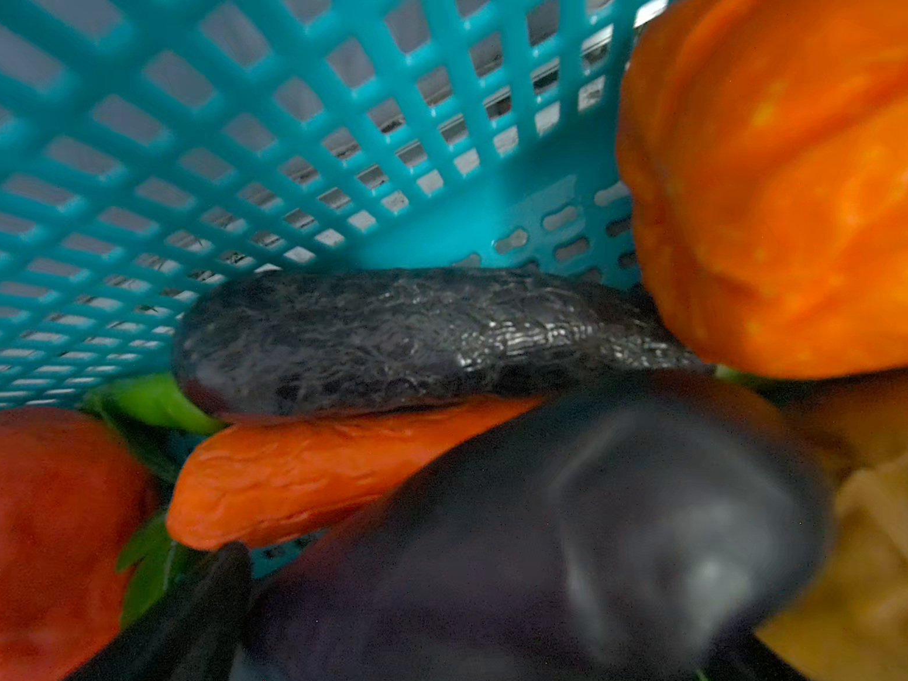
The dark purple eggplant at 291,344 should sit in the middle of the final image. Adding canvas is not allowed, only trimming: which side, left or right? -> right
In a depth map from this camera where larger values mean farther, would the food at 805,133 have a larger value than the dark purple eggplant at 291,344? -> no
